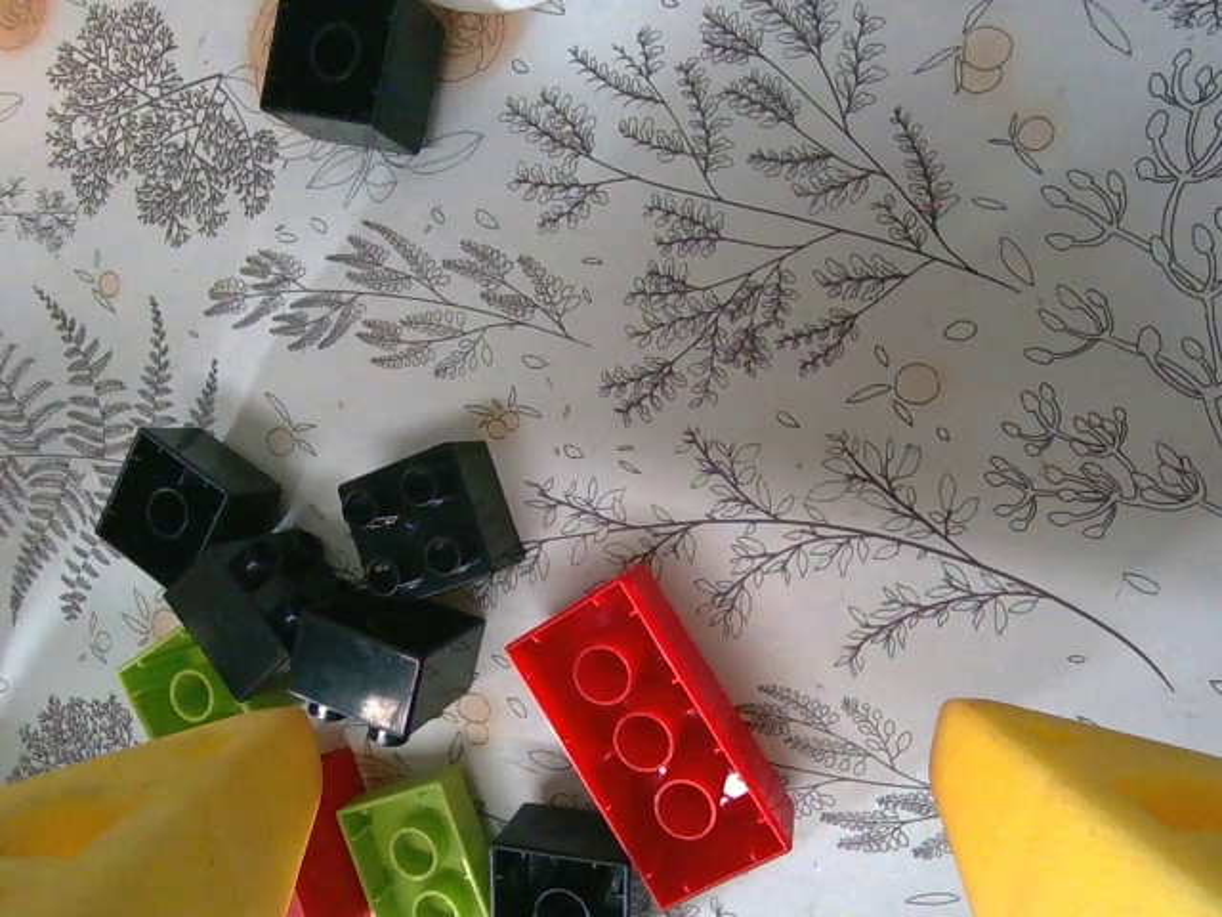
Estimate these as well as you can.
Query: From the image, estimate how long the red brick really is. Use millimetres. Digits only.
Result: 63
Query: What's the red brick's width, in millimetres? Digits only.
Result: 36
